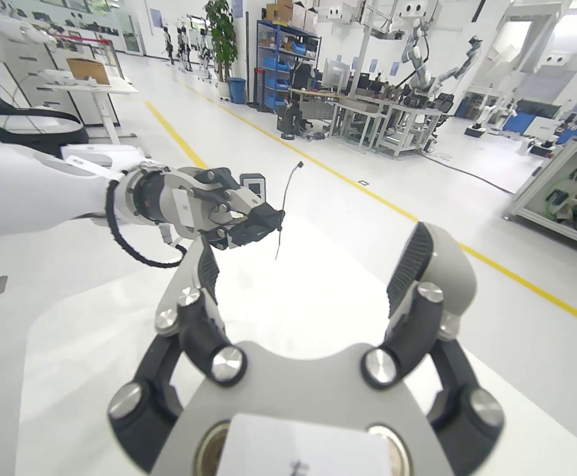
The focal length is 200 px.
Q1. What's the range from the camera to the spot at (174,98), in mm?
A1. The depth is 4459mm.

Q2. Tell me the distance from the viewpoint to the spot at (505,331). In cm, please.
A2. 125.9cm, roughly.

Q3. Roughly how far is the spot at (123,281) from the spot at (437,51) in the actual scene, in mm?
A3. That's roughly 6664mm.

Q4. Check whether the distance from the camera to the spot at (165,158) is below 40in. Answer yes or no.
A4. No

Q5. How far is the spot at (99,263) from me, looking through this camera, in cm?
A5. Its depth is about 121.0cm.

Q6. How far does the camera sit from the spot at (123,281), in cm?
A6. Somewhere near 41.3cm.

